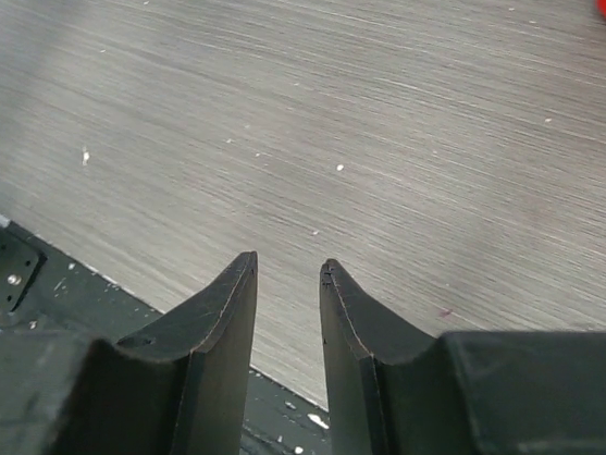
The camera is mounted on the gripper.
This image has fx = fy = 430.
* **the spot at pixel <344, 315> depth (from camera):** 9.4 cm
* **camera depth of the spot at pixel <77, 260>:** 43.1 cm
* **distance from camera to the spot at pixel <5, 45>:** 51.5 cm
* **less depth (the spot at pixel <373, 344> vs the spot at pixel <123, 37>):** the spot at pixel <373, 344>
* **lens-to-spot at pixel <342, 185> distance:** 37.6 cm
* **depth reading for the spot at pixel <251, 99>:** 41.4 cm
